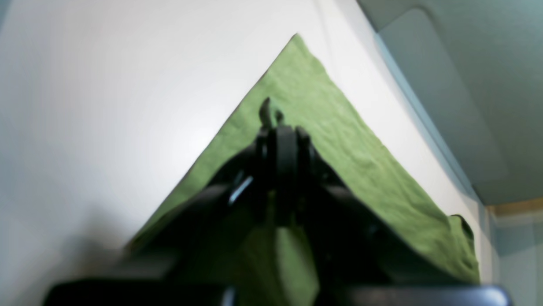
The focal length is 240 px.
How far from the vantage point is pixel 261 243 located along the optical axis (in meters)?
0.232

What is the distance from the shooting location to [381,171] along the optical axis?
1.337 ft

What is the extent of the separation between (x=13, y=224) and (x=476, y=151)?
87.9cm

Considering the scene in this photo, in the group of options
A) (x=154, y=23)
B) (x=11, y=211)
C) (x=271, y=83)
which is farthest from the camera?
(x=271, y=83)

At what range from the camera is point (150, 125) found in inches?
8.19

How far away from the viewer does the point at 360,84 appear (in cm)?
46.4

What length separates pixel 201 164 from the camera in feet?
0.734

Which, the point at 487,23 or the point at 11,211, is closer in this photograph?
the point at 11,211

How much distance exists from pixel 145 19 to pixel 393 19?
551mm

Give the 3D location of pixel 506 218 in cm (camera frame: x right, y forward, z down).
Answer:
(73.7, 71.8, 20.4)

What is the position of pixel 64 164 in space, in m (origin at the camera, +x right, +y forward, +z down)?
(-0.141, 0.165, 0.008)

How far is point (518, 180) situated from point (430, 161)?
32.1 cm

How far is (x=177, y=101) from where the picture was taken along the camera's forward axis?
0.756 feet

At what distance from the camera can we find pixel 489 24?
1.578 feet

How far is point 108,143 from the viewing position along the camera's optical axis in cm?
18.5

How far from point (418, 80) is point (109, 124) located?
67.5 cm

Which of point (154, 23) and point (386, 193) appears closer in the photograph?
point (154, 23)

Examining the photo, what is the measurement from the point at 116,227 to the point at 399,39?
0.669 metres

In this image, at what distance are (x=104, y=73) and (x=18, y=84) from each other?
5.3cm

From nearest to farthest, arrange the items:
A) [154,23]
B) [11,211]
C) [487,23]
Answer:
[11,211] < [154,23] < [487,23]

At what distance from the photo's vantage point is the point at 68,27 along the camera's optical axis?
19.5 centimetres

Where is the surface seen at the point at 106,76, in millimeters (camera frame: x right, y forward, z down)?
(-136, 200, -63)

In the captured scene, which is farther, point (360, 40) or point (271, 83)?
point (360, 40)
